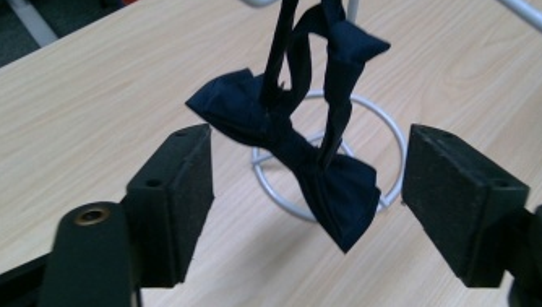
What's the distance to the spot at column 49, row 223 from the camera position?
The spot at column 49, row 223 sits about 0.288 meters away.
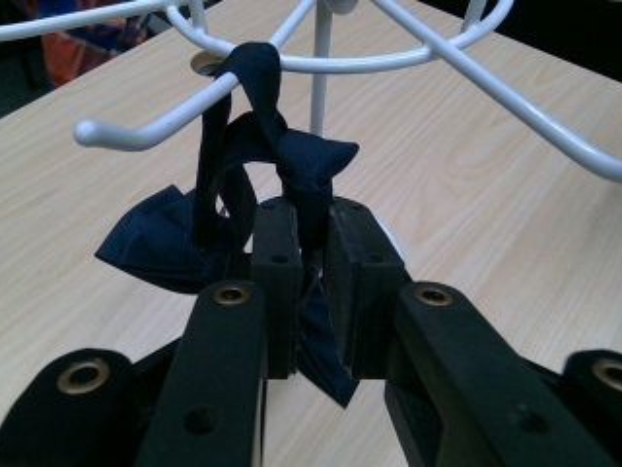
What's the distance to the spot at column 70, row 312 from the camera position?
The spot at column 70, row 312 sits about 0.269 meters away.
